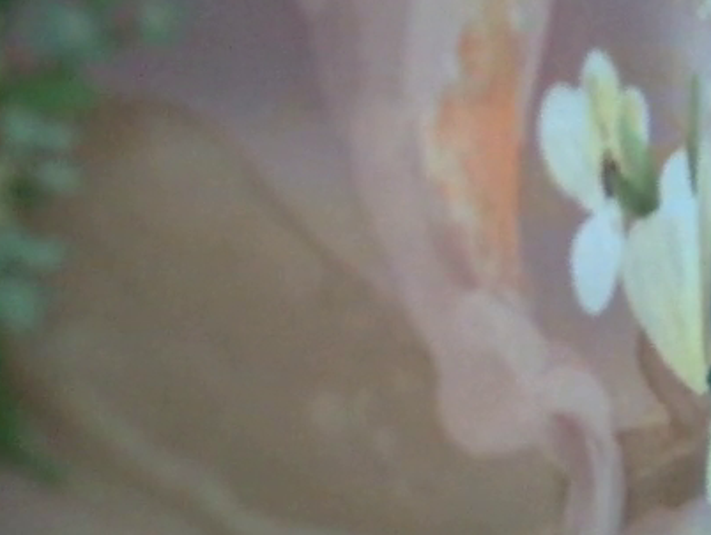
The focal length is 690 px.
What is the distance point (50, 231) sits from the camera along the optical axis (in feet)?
0.116

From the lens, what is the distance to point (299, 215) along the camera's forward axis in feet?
0.139

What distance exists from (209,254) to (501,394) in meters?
0.024

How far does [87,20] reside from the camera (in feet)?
0.118

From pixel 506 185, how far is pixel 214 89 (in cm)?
2.3

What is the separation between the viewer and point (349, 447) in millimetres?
43

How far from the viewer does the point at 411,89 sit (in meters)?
0.046

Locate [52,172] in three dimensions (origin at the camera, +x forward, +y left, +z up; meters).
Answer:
(0.035, 0.015, 0.005)

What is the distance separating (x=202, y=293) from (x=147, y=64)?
13 millimetres

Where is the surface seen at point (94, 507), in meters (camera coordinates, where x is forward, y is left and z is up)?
(0.035, 0.013, -0.012)

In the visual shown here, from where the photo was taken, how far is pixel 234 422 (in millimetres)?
40

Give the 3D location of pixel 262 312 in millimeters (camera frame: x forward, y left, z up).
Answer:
(41, 5, -3)

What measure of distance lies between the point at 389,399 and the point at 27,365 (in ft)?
0.070

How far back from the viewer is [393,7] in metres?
0.045

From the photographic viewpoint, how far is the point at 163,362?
0.124 feet

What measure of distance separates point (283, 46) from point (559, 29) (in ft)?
0.082

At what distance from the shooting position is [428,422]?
0.046 metres
